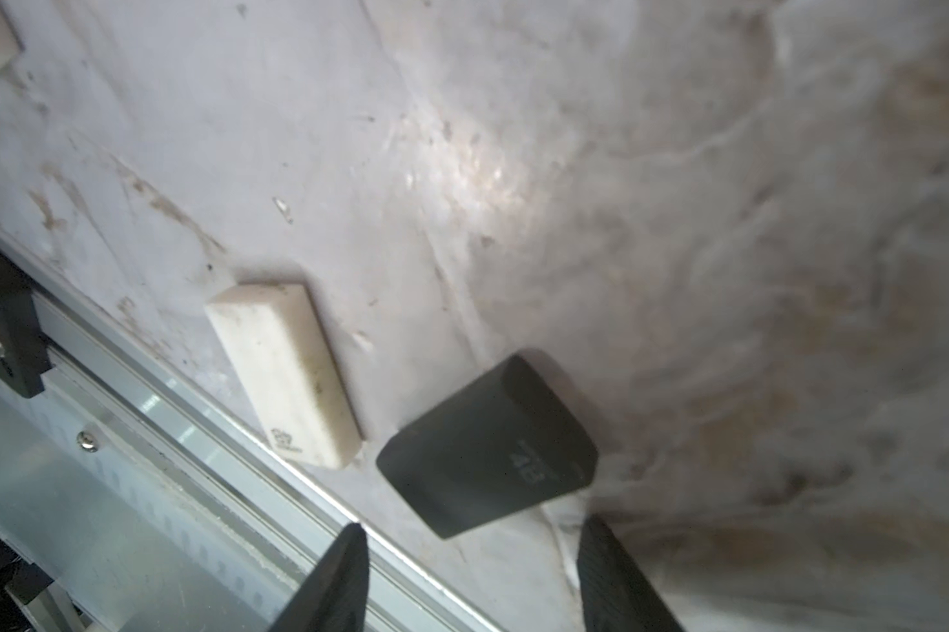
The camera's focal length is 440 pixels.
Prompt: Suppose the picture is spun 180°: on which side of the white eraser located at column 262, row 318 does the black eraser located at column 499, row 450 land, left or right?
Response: Left.

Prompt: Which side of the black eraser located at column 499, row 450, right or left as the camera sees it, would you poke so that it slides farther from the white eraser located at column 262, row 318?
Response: Left.

